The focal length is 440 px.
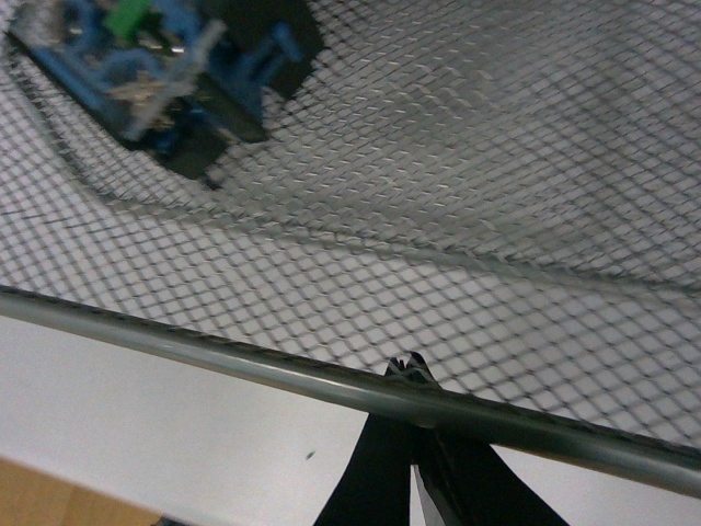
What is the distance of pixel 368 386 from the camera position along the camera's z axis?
0.253 feet

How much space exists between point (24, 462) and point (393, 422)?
21.6 centimetres

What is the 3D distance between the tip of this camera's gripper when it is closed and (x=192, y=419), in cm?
12.0

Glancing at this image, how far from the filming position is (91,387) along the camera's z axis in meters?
0.199

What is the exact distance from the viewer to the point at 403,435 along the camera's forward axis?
74 mm

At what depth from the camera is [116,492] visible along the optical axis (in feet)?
0.620

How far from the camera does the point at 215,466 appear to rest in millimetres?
179

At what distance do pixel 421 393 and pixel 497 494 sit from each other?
0.020m

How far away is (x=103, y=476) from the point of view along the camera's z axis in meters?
0.192

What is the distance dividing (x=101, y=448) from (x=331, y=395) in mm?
170

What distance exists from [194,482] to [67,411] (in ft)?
0.241

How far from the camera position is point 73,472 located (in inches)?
7.71

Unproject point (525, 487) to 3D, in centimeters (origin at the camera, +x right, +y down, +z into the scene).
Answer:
(2.5, 3.1, 6.2)

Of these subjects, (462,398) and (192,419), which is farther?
(192,419)

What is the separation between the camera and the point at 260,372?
0.075 metres

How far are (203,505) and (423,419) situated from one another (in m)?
0.146

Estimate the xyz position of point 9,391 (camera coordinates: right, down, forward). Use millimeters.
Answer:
(-167, 60, 211)

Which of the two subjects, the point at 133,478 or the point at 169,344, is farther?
the point at 133,478

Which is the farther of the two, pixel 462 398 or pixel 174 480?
pixel 174 480

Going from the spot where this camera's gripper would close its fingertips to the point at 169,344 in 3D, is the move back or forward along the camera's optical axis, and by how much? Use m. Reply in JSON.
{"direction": "back", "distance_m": 0.025}

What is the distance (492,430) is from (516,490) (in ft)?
0.037

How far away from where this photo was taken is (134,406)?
0.192 m

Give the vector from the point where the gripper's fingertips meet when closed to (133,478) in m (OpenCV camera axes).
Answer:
(-0.103, 0.069, 0.088)

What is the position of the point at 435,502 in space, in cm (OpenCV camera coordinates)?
(1.4, 4.0, 7.4)
